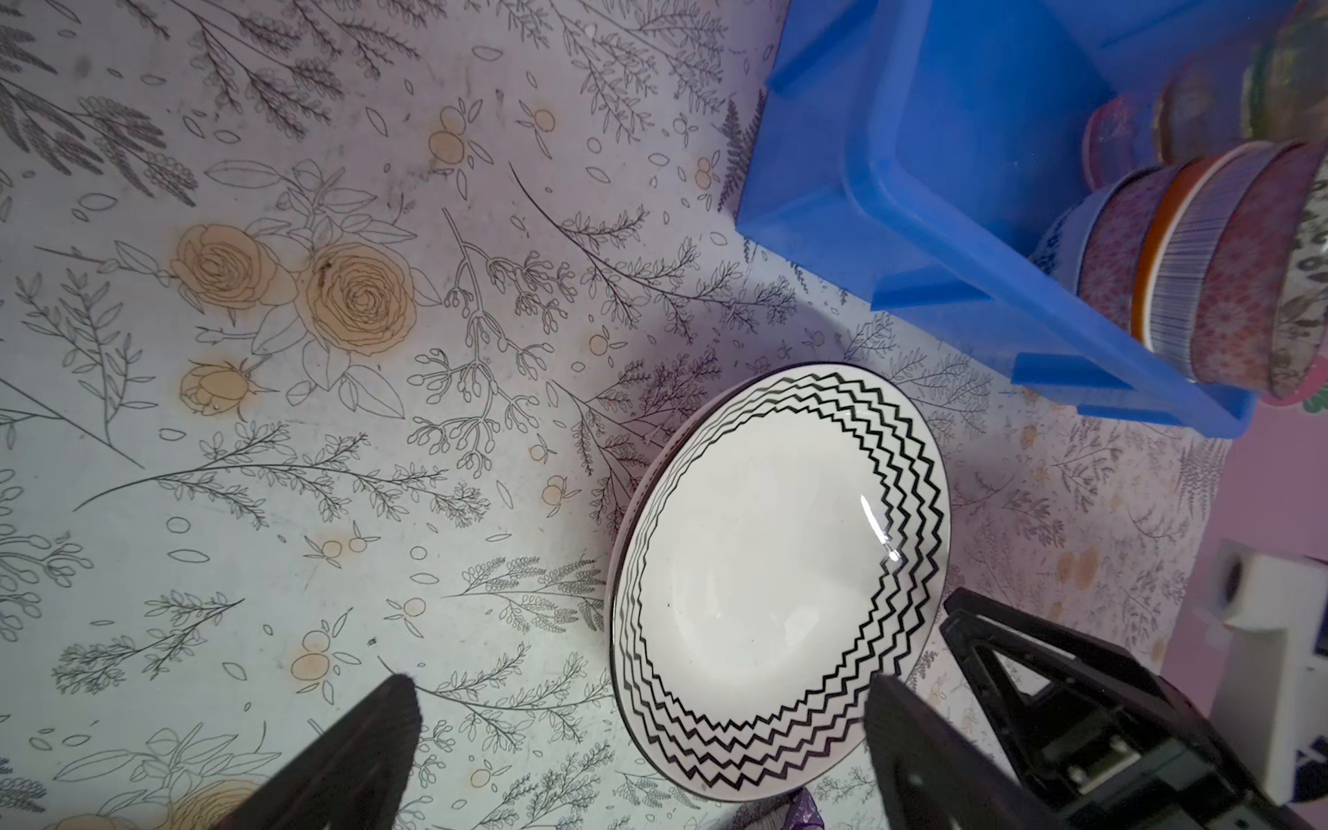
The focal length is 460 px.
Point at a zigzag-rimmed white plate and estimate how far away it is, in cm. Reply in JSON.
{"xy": [781, 551], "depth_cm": 26.9}
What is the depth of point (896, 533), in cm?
27.3
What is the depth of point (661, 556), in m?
0.226
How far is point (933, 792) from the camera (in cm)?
8.0
